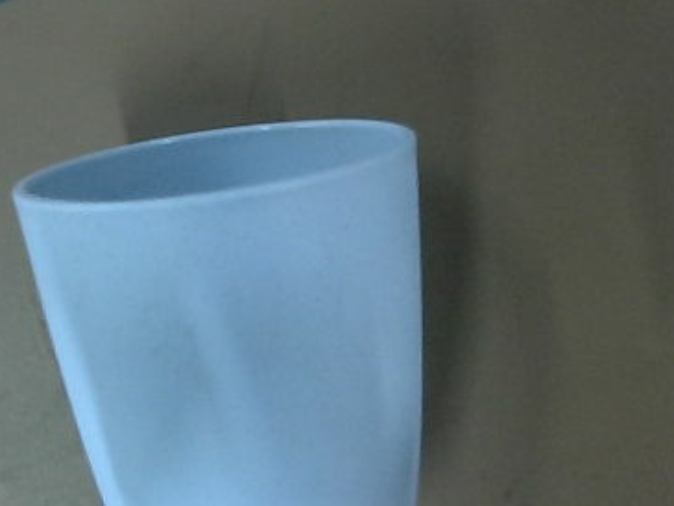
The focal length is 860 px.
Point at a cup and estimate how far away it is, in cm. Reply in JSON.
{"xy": [229, 272], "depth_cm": 13.8}
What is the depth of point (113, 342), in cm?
14.9
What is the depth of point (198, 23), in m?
0.204
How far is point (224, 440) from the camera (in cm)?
14.8
